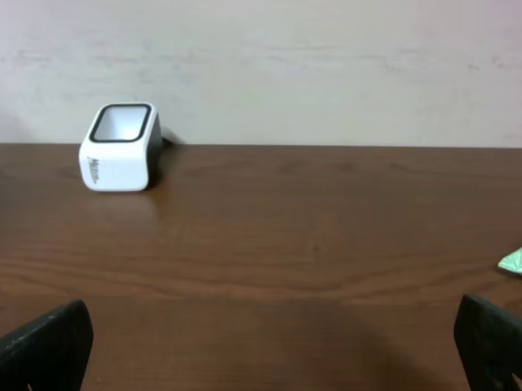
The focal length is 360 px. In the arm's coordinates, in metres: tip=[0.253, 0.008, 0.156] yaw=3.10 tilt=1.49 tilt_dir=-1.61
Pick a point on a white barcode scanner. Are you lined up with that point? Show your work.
White barcode scanner: pixel (120, 150)
Where the gripper would land if lowered straight down: below the picture
Offset right in the picture ≈ -0.192 m
Offset up in the picture ≈ 0.359 m
Picture right, in the arm's axes = (cos(yaw), sin(yaw)) = (cos(3.10), sin(3.10)) = (-0.999, 0.042)
Picture up, in the arm's axes = (-sin(yaw), cos(yaw)) = (-0.042, -0.999)
Move = offset right × picture right + offset up × picture up = -0.192 × (-0.999, 0.042) + 0.359 × (-0.042, -0.999) = (0.177, -0.367) m
Goal = tip + move = (0.253, 0.008) + (0.177, -0.367) = (0.430, -0.359) m
Distance to move = √(0.177² + (-0.367)²) = 0.407 m
Lined up (within 0.02 m)? 0.407 ≥ 0.02, so no
